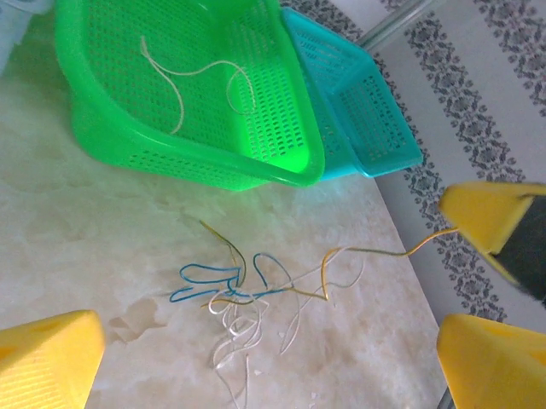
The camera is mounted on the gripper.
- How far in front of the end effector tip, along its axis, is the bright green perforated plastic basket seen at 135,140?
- 0.14 metres.
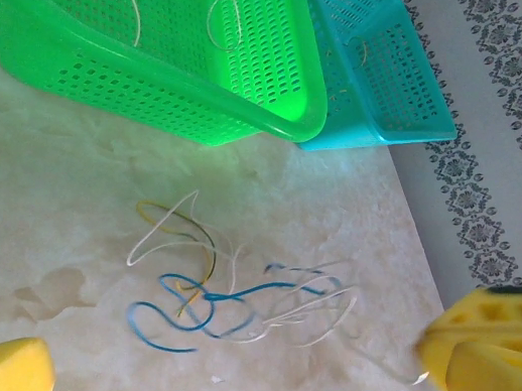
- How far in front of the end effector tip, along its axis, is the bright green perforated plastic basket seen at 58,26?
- 0.12 metres.
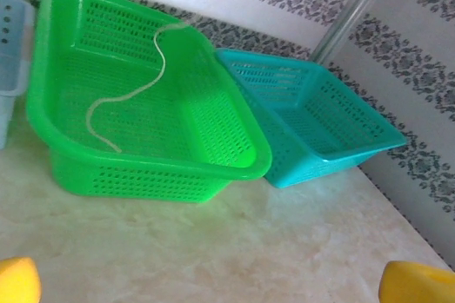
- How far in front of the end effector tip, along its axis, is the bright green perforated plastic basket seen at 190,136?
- 0.41 metres.
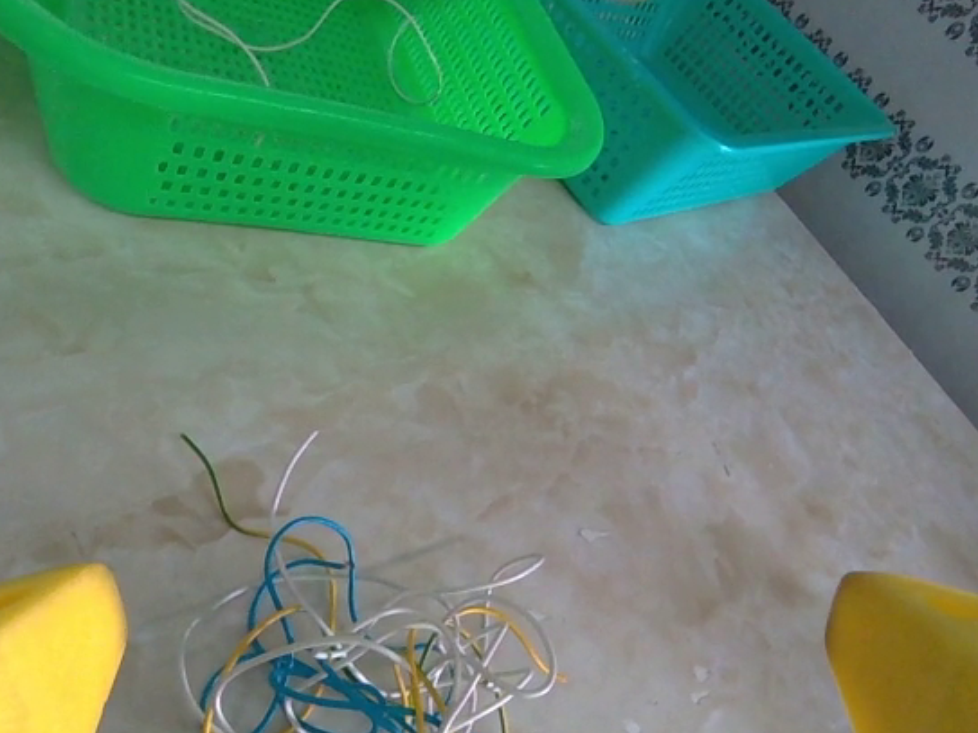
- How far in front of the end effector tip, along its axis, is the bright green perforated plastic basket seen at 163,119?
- 0.18 metres.
